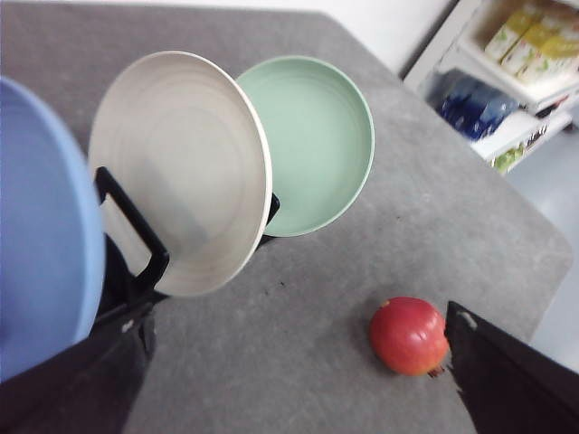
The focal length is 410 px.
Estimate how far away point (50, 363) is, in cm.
9.0
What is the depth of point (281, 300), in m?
0.502
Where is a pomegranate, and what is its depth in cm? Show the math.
Pixel: (409, 334)
Edges: (408, 375), (410, 297)
Apparent span = sqrt((410 - 408)^2 + (375 - 297)^2) = 78 px
Actual span: about 8.8 cm
Distance = focal length * actual span / apparent span = 410 * 8.8 / 78 = 46.3 cm
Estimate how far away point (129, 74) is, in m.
0.385
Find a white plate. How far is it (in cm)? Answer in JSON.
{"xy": [181, 171], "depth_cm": 39.6}
